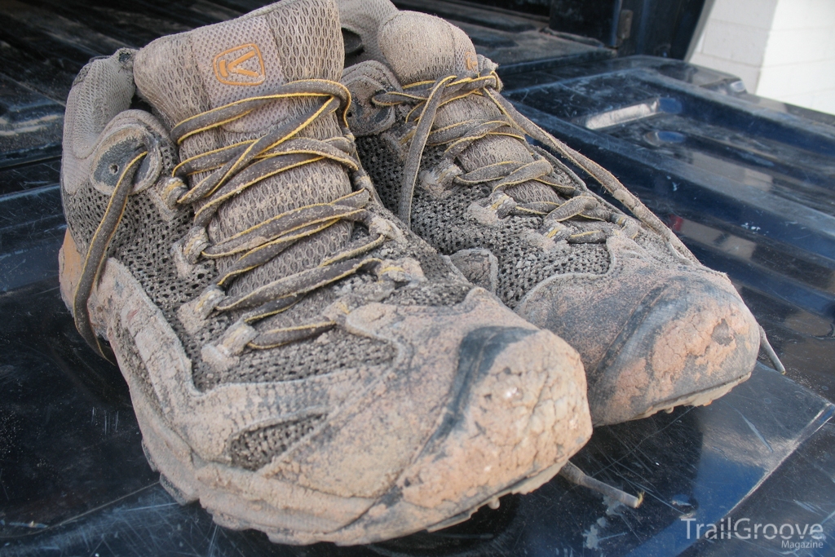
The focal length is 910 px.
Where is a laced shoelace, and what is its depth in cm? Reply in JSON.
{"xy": [522, 170], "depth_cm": 43.5}
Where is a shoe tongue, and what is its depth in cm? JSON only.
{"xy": [458, 59], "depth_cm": 45.7}
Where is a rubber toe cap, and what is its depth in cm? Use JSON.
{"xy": [675, 350], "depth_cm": 33.7}
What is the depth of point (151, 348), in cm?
34.3
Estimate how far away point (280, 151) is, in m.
0.357
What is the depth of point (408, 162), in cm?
43.3
